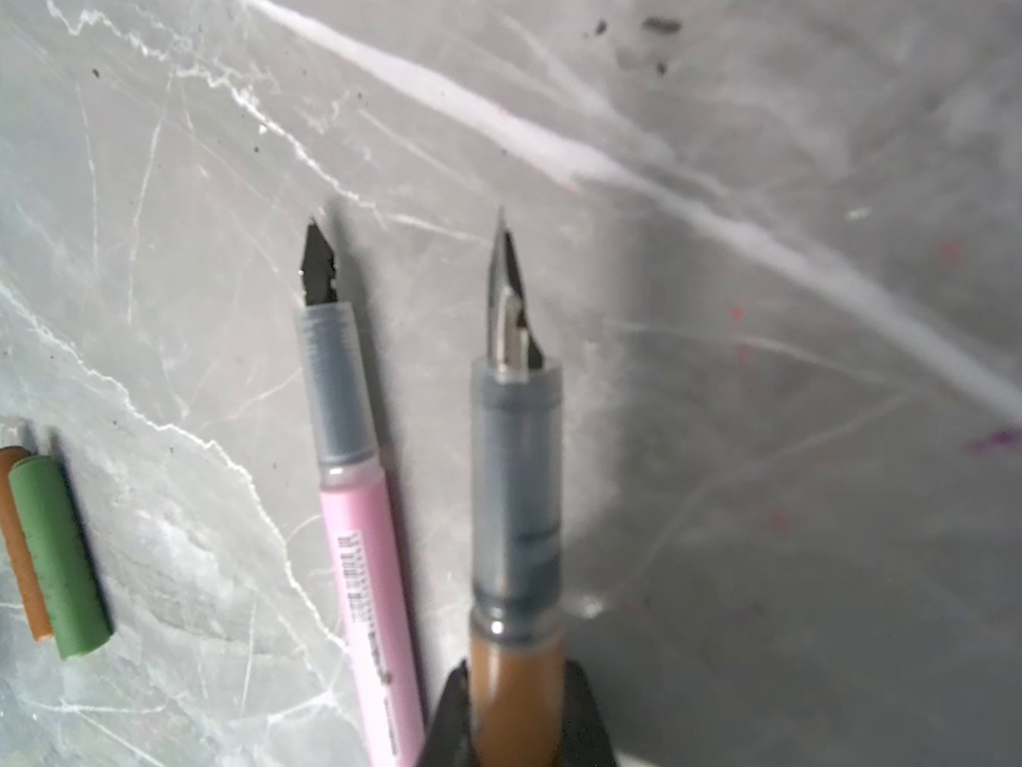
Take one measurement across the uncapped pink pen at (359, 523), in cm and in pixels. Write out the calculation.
Actual size ≈ 1.2 cm
Opposite edges: (325, 530), (393, 517)
Size in the image = sqrt((393 - 325)^2 + (530 - 517)^2) = 69 px
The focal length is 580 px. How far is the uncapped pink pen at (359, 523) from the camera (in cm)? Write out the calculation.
Distance = focal length * actual size / size in the image = 580 * 1.2 / 69 = 10.1 cm
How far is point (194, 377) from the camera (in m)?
0.137
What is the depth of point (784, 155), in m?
0.070
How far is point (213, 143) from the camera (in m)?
0.122
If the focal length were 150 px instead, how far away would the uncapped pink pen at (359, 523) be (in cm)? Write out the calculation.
Distance = focal length * actual size / size in the image = 150 * 1.2 / 69 = 2.6 cm
